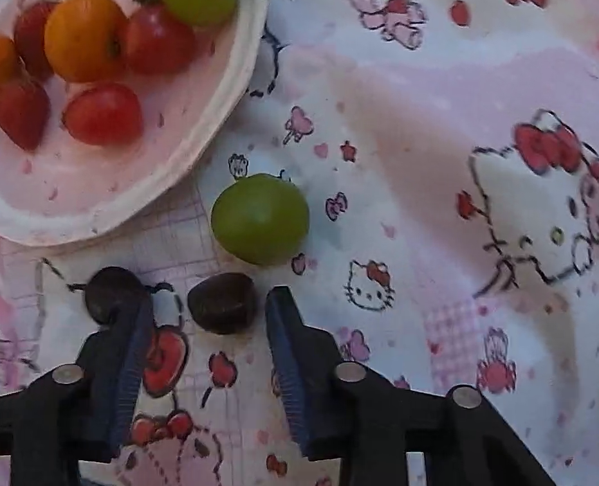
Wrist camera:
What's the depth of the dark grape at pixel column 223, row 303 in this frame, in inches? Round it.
Estimated at 5 inches.
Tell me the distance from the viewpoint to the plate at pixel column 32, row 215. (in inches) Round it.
That's 6 inches.
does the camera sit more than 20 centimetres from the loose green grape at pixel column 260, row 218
no
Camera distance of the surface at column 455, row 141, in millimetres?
Around 115 millimetres.
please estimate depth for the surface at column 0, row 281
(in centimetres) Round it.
Somewhere near 17 centimetres.
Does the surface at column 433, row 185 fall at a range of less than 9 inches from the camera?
yes
